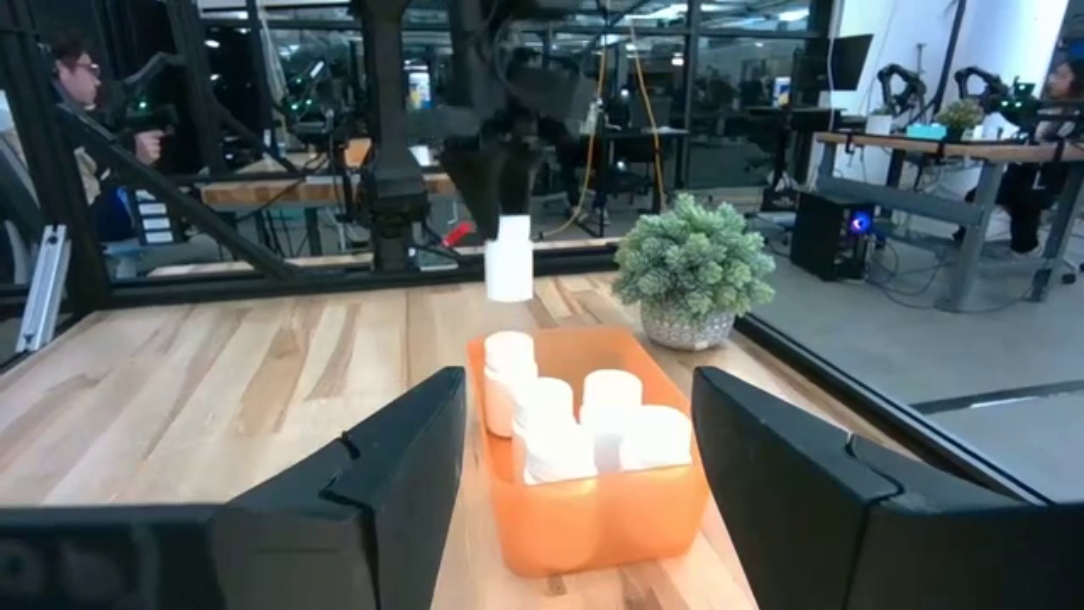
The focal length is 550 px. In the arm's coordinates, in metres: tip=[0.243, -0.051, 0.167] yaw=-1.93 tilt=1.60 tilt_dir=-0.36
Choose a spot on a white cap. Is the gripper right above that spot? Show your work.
White cap: pixel (510, 251)
Going straight down, the gripper lands: below the image
Gap right in the image ≈ -0.037 m
Gap up in the image ≈ 0.359 m
Image right, in the arm's axes = (cos(yaw), sin(yaw)) = (cos(-1.93), sin(-1.93)) = (-0.352, -0.936)
Image up, in the arm's axes = (-sin(yaw), cos(yaw)) = (0.936, -0.352)
Move = gap right × image right + gap up × image up = -0.037 × (-0.352, -0.936) + 0.359 × (0.936, -0.352) = (0.349, -0.092) m
Target = tip + move = (0.243, -0.051) + (0.349, -0.092) = (0.592, -0.143) m
Length of the move = √(0.349² + (-0.092)²) = 0.361 m
Lined up (within 0.02 m)? 0.361 ≥ 0.02, so no
